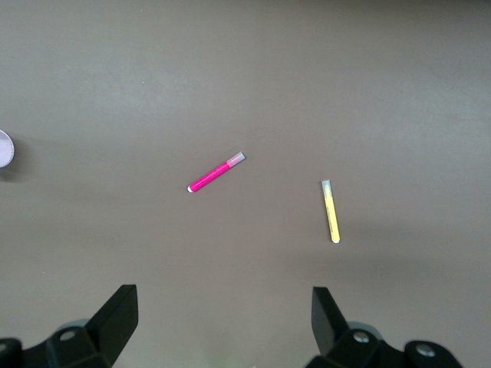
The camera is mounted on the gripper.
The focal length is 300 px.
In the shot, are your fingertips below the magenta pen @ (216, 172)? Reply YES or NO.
YES.
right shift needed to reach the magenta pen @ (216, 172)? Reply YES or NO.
NO.
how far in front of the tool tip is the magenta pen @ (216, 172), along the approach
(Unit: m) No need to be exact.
0.44
